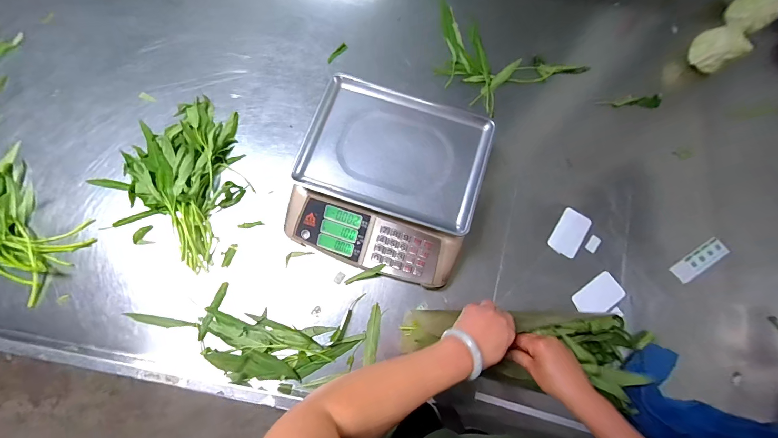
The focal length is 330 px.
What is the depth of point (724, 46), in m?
0.724
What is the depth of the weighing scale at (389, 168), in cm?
65.8
